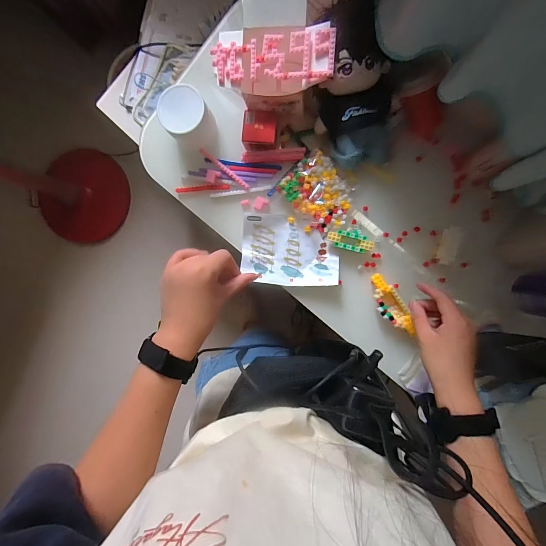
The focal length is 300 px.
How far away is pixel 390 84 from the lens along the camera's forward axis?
1.434ft

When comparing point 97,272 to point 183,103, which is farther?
point 97,272

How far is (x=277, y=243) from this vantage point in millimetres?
523

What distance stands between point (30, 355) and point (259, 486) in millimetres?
1905

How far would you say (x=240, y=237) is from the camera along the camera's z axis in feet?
1.740

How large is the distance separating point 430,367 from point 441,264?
0.603ft

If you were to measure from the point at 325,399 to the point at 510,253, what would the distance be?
36.5 cm

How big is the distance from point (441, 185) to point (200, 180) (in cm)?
41.2

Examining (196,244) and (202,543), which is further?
(196,244)

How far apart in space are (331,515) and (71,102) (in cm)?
210.2

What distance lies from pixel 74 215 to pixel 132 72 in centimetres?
84.6

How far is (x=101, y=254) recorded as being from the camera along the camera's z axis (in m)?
1.433

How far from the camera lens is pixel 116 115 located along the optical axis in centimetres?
74.0

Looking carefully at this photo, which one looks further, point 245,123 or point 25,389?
point 25,389

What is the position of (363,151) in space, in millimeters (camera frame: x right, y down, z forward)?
(142, -191, 473)

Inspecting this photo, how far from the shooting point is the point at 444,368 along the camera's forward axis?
37.0 centimetres

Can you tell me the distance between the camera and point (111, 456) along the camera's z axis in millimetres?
282

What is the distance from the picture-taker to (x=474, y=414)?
13.37 inches

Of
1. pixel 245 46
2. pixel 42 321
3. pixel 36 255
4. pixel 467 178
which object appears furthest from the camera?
pixel 42 321

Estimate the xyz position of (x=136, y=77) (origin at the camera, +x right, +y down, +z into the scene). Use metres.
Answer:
(-0.319, -0.457, 0.705)

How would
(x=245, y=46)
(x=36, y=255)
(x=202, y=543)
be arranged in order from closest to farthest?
1. (x=202, y=543)
2. (x=245, y=46)
3. (x=36, y=255)

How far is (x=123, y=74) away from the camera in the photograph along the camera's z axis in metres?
0.706

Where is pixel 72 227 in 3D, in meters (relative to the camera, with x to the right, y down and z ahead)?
(-0.897, -0.204, 1.344)
